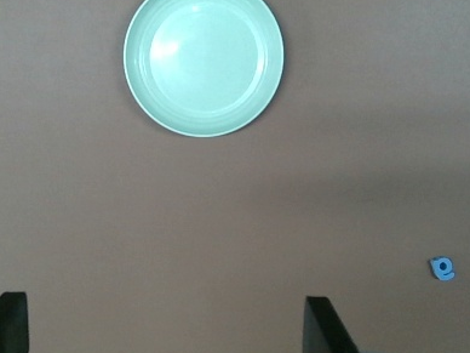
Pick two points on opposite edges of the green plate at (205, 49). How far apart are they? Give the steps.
Actual size ~ 19.9 cm
Opposite edges: (124, 55), (282, 55)
Apparent size = 282 - 124 = 158 px
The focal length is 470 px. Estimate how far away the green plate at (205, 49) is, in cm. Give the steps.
Distance = focal length * actual size / apparent size = 470 * 19.9 / 158 = 59.2 cm
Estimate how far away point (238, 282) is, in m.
0.65
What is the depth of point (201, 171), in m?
0.63
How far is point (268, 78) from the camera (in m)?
0.60
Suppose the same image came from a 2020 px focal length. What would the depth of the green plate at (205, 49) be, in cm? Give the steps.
Distance = focal length * actual size / apparent size = 2020 * 19.9 / 158 = 254.4 cm
